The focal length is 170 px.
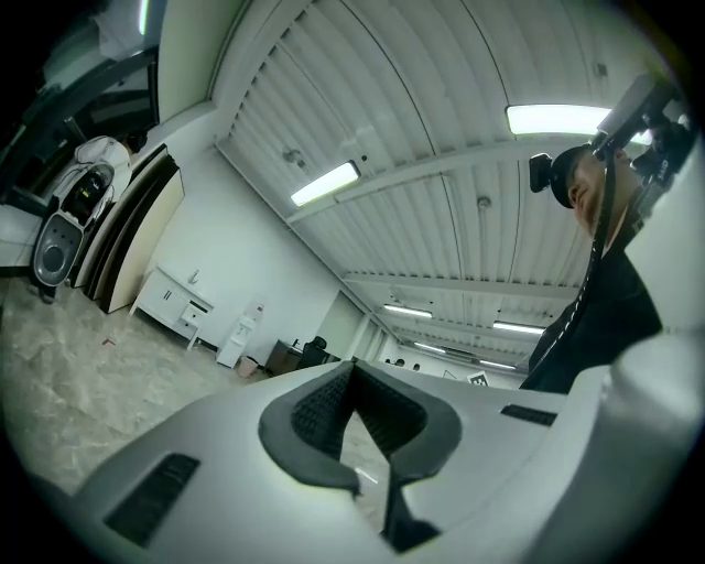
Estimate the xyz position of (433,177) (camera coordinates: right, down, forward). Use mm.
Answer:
(805, -1073, 1455)

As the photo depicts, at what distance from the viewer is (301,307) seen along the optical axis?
12.181 feet

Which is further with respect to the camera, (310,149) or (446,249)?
(446,249)

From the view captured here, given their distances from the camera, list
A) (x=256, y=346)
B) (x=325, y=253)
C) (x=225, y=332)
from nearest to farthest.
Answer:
(x=225, y=332), (x=256, y=346), (x=325, y=253)

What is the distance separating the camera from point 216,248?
235.2 cm

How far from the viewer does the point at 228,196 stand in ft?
7.807

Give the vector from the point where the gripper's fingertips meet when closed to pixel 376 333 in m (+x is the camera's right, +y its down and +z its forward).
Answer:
(0.742, 1.717, 5.547)

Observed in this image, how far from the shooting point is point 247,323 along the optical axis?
2.448 metres

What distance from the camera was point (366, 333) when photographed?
17.834 ft

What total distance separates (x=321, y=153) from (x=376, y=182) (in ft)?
2.856

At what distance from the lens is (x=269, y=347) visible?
124.41 inches

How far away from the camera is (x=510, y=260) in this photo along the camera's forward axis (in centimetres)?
176.3

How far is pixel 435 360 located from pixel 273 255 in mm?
5731

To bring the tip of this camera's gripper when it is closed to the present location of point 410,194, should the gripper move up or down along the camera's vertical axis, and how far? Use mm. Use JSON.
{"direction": "up", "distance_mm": 1094}

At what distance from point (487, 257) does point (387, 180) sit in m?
1.703

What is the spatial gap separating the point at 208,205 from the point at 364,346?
5.496 meters

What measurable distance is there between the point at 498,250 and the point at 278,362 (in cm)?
399.1

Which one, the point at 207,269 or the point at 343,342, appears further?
the point at 343,342

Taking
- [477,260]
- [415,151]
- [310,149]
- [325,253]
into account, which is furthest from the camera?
[325,253]

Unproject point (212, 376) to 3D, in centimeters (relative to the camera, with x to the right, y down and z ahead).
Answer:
(-188.9, 124.5, 164.3)

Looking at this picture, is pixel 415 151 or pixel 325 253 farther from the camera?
pixel 325 253

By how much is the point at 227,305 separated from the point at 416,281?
3.518 m

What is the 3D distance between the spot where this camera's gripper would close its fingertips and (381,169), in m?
2.064

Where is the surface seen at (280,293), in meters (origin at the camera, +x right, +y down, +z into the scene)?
(-1.553, 0.231, 3.324)

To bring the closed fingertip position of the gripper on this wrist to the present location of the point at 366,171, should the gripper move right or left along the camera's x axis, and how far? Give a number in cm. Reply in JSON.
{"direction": "right", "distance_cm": 13.0}

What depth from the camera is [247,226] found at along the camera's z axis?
2.715 metres

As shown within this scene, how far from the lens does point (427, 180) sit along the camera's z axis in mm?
1507
